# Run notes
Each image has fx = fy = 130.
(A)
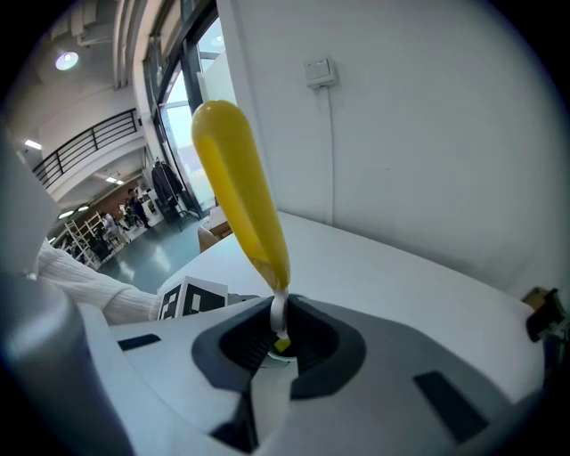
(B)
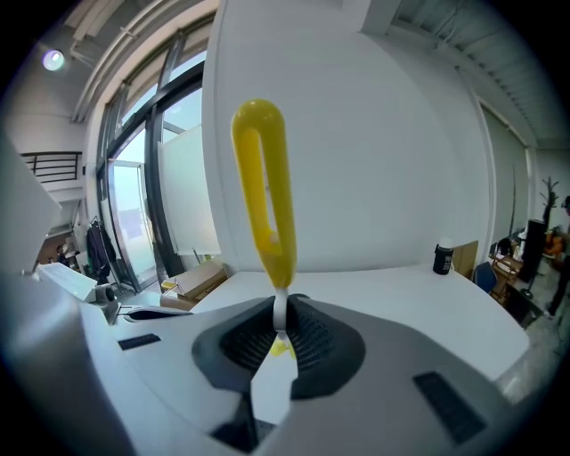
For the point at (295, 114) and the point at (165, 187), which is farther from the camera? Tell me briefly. The point at (165, 187) is the more distant one.
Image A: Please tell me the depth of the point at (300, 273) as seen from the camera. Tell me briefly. That's 33.1 centimeters.
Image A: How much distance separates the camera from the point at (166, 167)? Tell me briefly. 197.6 centimeters, roughly.
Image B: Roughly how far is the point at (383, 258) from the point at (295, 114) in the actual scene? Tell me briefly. The distance is about 86.5 centimeters.
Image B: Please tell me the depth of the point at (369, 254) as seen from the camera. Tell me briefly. 62.6 centimeters from the camera.
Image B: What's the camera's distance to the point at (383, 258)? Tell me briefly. The point at (383, 258) sits about 61.4 centimeters away.
